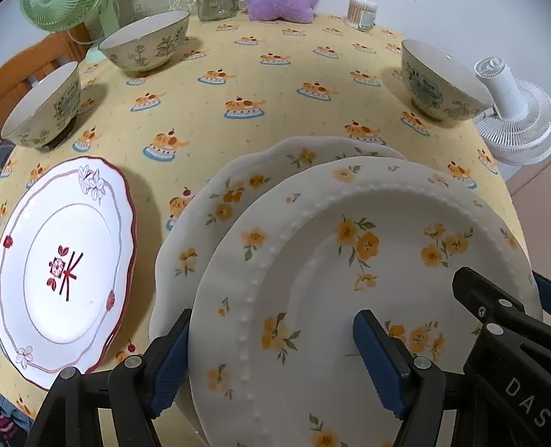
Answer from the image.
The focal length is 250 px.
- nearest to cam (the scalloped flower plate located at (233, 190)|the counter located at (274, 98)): The scalloped flower plate
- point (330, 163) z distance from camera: 13.6 cm
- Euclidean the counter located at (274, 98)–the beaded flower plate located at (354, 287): 19.6 cm
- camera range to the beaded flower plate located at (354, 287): 12.5 cm
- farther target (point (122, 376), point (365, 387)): Point (365, 387)
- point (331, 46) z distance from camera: 29.8 cm
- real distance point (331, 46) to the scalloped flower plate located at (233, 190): 32.1 cm
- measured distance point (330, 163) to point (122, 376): 14.1 cm
